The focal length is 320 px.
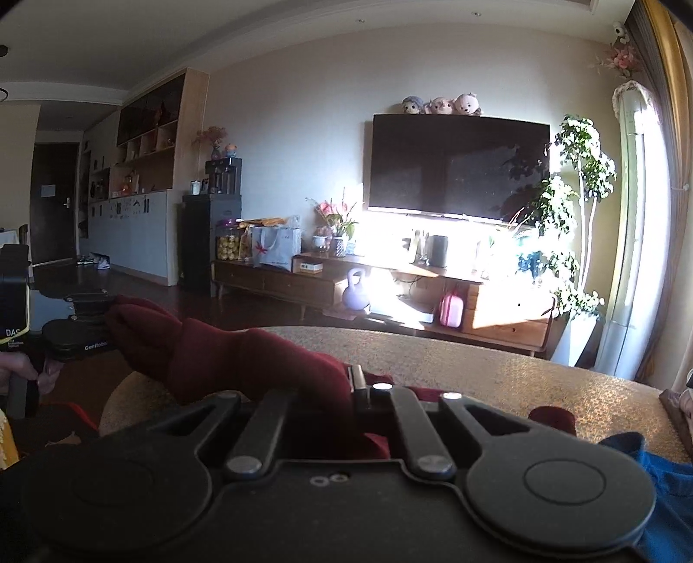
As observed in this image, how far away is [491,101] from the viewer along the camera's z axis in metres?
1.663

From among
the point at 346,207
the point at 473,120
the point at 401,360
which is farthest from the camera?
the point at 346,207

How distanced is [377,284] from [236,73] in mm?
2454

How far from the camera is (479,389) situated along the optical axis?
1.912 ft

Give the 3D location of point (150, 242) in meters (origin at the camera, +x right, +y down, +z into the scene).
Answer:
(-2.006, -0.586, 2.915)

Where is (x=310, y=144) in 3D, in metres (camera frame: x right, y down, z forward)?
(-0.245, -1.193, 2.302)

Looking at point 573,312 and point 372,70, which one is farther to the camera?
point 372,70

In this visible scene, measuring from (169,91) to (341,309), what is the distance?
9.814 feet

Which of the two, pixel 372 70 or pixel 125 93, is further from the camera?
pixel 125 93

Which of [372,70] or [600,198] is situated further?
[372,70]

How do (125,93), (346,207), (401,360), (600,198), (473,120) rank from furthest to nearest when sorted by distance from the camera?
1. (125,93)
2. (346,207)
3. (473,120)
4. (600,198)
5. (401,360)

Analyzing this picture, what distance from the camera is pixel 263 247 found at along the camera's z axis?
2.196 meters

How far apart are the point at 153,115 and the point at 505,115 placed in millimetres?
3482

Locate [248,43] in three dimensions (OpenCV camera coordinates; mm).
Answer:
(-839, -2278, 2123)

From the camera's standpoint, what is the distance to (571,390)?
550 millimetres

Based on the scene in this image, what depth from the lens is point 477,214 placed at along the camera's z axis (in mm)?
1865

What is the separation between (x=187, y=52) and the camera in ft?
7.689

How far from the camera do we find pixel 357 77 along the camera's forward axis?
6.608ft

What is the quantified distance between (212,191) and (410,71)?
6.236 ft

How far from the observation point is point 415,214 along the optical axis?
6.754 ft

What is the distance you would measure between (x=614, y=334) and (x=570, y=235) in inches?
25.10

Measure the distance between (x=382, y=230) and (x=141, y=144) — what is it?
2998 millimetres

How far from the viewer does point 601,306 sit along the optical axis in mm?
1440
